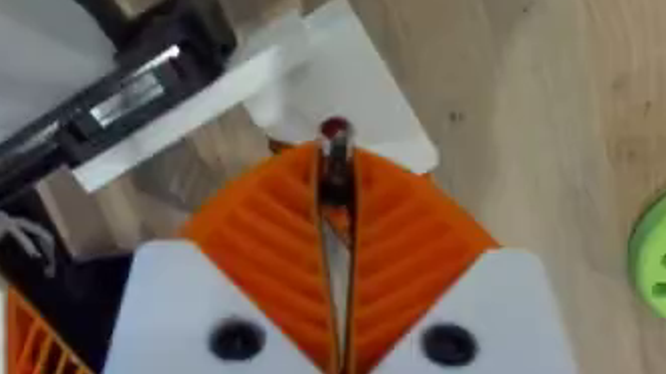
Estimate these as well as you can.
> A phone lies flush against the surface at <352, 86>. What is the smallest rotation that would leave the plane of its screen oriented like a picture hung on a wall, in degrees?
81
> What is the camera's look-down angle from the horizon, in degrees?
62
